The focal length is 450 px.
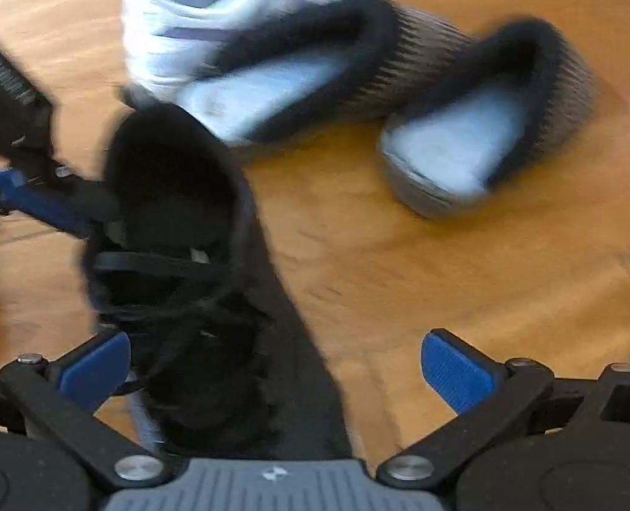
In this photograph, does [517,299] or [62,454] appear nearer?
[62,454]

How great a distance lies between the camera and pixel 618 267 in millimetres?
292

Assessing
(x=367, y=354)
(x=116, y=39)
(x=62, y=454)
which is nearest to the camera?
(x=62, y=454)

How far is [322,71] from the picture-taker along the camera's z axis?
0.983 feet

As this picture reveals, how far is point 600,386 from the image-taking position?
0.077m

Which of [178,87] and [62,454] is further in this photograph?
[178,87]

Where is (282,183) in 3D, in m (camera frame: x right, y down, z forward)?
(-0.022, -0.051, 0.317)

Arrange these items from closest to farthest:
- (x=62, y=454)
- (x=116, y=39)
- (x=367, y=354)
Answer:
(x=62, y=454), (x=367, y=354), (x=116, y=39)

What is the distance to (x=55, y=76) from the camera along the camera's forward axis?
0.364 m

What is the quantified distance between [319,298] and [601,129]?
1.011 feet

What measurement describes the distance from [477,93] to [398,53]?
67 millimetres

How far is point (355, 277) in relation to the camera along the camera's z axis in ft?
0.946

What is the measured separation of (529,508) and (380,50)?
28.8 centimetres

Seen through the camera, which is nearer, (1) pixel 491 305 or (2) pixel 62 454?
(2) pixel 62 454

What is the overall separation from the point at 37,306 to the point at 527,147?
34.1 centimetres

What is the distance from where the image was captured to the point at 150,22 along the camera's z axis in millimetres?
299

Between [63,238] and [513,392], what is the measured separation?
0.308 m

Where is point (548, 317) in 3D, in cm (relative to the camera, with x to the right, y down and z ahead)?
(15.8, 4.4, 27.5)

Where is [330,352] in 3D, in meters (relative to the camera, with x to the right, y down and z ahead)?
(0.010, 0.058, 0.266)

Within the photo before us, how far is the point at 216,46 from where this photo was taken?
31.2 centimetres

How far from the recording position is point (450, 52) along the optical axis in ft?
0.988

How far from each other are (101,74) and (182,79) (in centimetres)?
11.2

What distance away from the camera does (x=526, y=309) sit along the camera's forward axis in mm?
278
